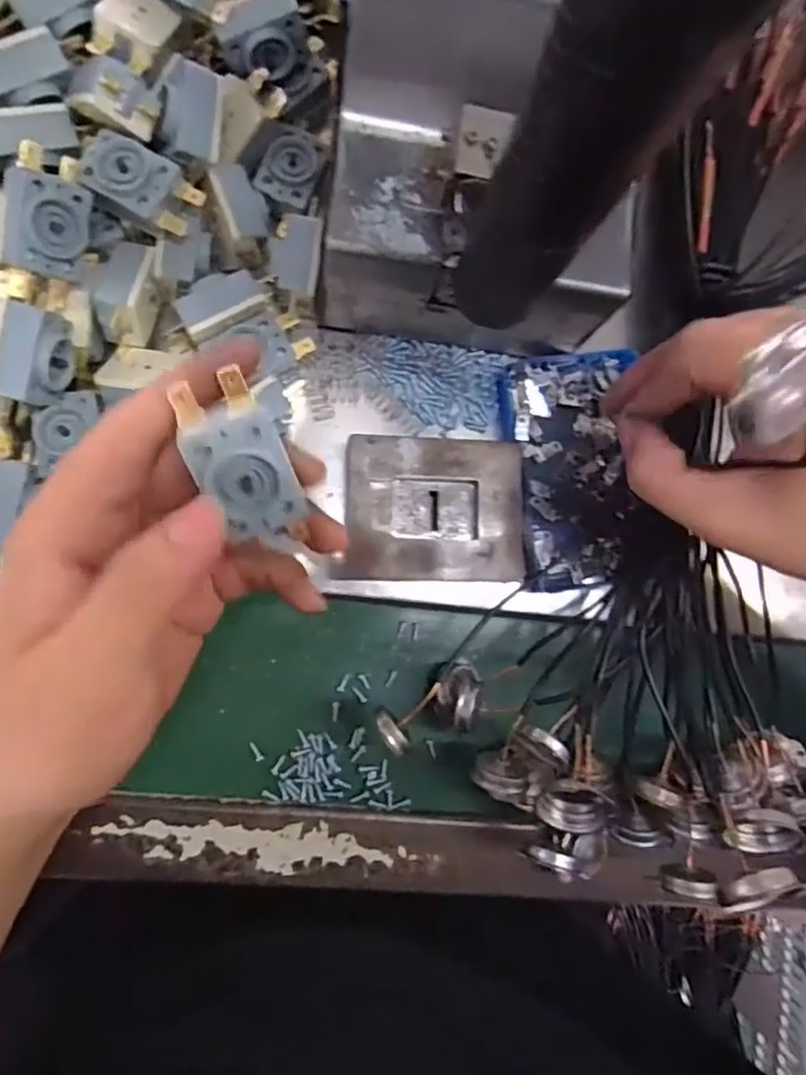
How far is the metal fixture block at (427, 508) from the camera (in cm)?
30.9
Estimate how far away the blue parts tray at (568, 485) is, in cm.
32.8
